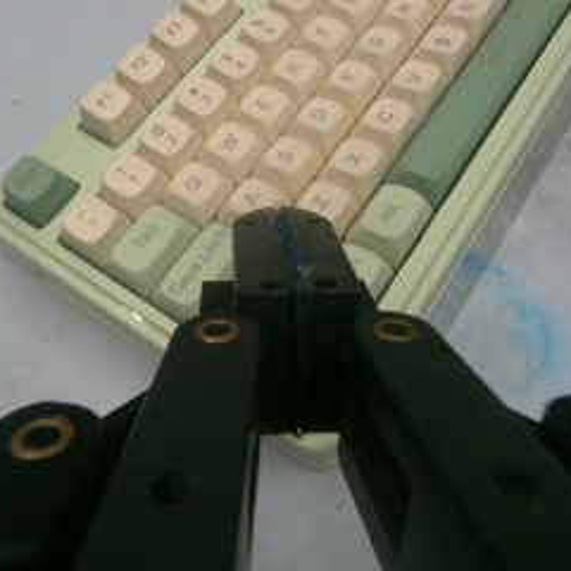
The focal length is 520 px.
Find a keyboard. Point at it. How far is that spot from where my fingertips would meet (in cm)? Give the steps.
Where the fingertips would meet: pixel (273, 263), depth ≈ 10.8 cm
Keyboard: pixel (305, 132), depth ≈ 16.6 cm
Forward = object depth - fingertip depth = 16.6 - 10.8 = 5.8 cm
Right of the fingertips ≈ 1.3 cm
Down from the fingertips ≈ -4.5 cm
Distance = sqrt(forward^2 + right^2 + down^2) = sqrt(5.8^2 + 1.3^2 + (-4.5)^2) = 7.5 cm
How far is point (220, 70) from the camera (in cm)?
17.7
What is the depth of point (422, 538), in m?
0.06
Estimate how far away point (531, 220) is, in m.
0.17
